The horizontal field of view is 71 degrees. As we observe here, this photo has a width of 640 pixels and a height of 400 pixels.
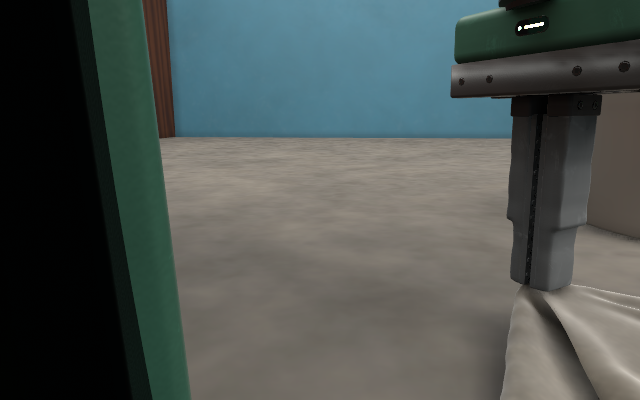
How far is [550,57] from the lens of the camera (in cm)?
22.1

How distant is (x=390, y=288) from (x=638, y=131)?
1.028ft

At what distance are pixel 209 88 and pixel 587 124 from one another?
8.281 ft

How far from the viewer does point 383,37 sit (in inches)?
90.81

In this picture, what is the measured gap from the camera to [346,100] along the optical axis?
240.7cm

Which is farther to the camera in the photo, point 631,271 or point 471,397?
point 631,271

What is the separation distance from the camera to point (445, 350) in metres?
0.250

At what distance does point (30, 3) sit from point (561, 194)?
0.253 metres

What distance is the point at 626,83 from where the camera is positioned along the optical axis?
0.193 meters

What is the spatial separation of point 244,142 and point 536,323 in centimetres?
195.4

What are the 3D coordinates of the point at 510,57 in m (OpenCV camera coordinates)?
(0.102, -0.076, 0.241)

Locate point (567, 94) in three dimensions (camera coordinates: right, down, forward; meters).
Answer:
(0.124, -0.053, 0.226)

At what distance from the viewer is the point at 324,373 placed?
0.229 m

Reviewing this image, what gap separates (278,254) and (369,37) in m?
2.118

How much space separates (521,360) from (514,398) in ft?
0.088

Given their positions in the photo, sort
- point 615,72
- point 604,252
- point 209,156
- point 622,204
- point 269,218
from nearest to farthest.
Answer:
point 615,72
point 604,252
point 622,204
point 269,218
point 209,156

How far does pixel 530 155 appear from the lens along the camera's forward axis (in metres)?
0.249

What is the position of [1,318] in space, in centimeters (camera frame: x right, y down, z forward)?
(-2.0, 0.7, 2.8)

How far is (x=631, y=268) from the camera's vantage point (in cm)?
37.8

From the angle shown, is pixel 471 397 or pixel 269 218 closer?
pixel 471 397

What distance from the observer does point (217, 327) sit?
279 millimetres

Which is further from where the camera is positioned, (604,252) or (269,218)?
(269,218)

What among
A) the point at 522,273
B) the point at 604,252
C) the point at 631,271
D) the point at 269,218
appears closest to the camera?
the point at 522,273
